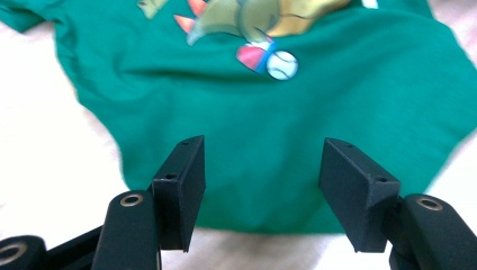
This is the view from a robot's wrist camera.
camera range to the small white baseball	0.154 m
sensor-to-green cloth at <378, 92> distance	0.128 m
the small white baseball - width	0.019 m
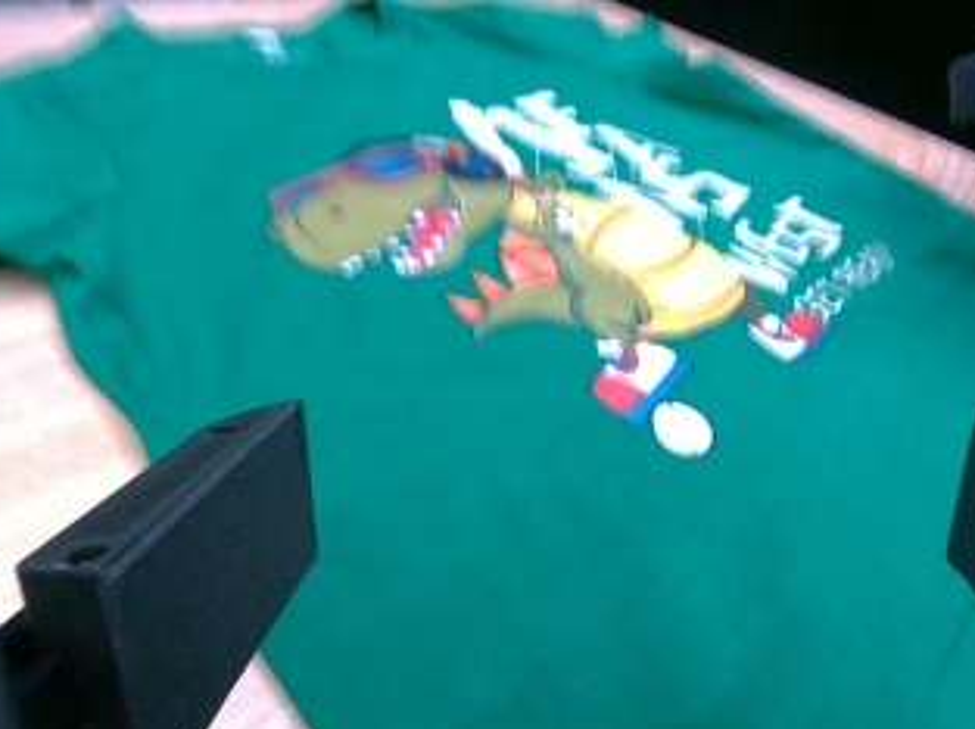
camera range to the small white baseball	0.191 m
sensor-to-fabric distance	0.218 m
